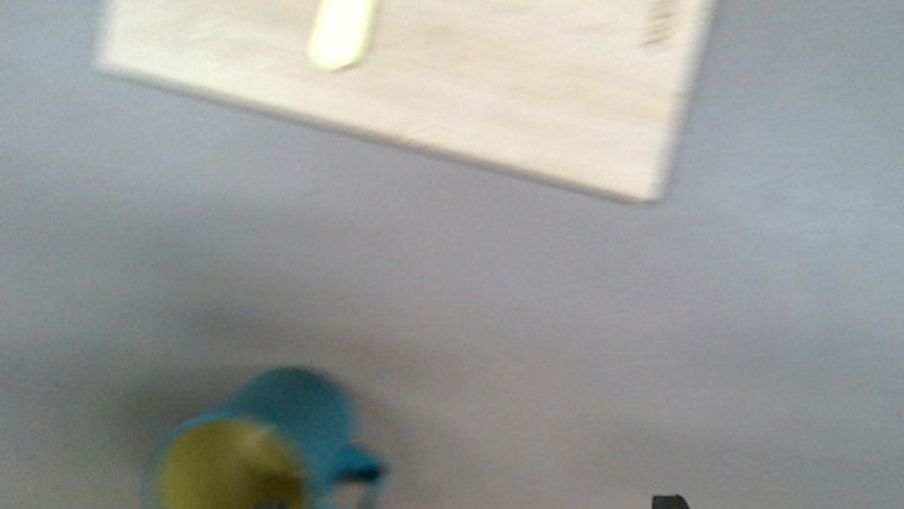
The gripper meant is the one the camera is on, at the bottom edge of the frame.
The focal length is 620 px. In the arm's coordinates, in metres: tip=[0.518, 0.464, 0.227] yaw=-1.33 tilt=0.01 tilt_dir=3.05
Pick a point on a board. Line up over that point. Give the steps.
Board: pixel (539, 31)
Spot straight below the gripper: (494, 332)
Gap right in the picture ≈ 0.030 m
Gap up in the picture ≈ 0.179 m
Picture right, in the arm's axes = (cos(yaw), sin(yaw)) = (cos(-1.33), sin(-1.33)) = (0.238, -0.971)
Picture up, in the arm's axes = (-sin(yaw), cos(yaw)) = (0.971, 0.238)
Move = gap right × picture right + gap up × picture up = 0.030 × (0.238, -0.971) + 0.179 × (0.971, 0.238) = (0.181, 0.013) m
Goal = tip + move = (0.518, 0.464) + (0.181, 0.013) = (0.699, 0.477) m
Length of the move = √(0.181² + 0.013²) = 0.181 m
Already lined up (within 0.02 m)? 0.181 ≥ 0.02, so no
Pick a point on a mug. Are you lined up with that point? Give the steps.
Mug: pixel (193, 487)
Spot straight below the gripper: (494, 332)
Gap right in the picture ≈ -0.164 m
Gap up in the picture ≈ -0.071 m
Picture right, in the arm's axes = (cos(yaw), sin(yaw)) = (cos(-1.33), sin(-1.33)) = (0.238, -0.971)
Picture up, in the arm's axes = (-sin(yaw), cos(yaw)) = (0.971, 0.238)
Move = gap right × picture right + gap up × picture up = -0.164 × (0.238, -0.971) + (-0.071) × (0.971, 0.238) = (-0.108, 0.142) m
Goal = tip + move = (0.518, 0.464) + (-0.108, 0.142) = (0.410, 0.606) m
Length of the move = √((-0.108)² + 0.142²) = 0.178 m
Lined up (within 0.02 m)? 0.178 ≥ 0.02, so no
